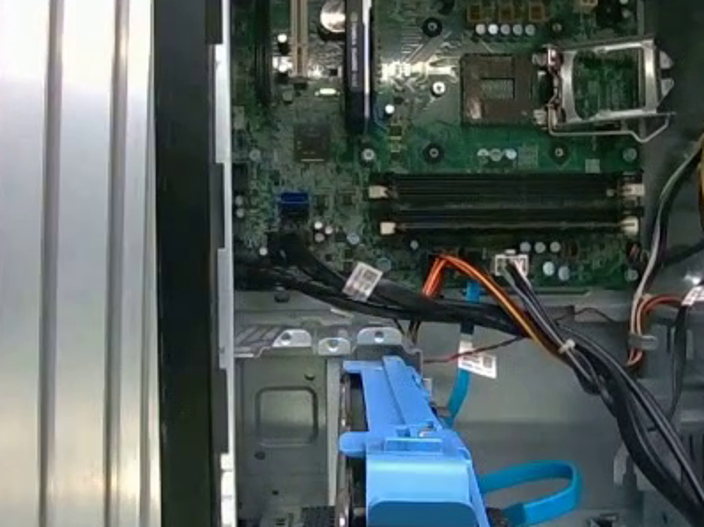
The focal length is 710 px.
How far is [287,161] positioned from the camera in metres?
0.412

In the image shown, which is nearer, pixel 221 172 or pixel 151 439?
pixel 221 172

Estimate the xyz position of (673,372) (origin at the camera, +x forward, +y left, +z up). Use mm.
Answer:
(352, -162, -55)

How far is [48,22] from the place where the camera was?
16.90 inches

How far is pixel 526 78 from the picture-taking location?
0.415m

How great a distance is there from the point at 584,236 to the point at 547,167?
4.7 centimetres

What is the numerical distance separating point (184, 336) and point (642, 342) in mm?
260

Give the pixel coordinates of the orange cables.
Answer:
(503, 299)

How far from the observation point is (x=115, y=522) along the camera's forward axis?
42.8 centimetres

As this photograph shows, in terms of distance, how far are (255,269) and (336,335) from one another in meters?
0.060

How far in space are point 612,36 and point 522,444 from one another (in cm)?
25.5

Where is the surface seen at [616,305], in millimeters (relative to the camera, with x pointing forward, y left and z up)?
(426, -161, -25)

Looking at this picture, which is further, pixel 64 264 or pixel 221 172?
pixel 64 264

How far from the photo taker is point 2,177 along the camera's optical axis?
0.428 meters

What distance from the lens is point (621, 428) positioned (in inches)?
12.92

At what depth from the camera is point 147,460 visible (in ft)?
1.408

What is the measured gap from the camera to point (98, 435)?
42.8 cm
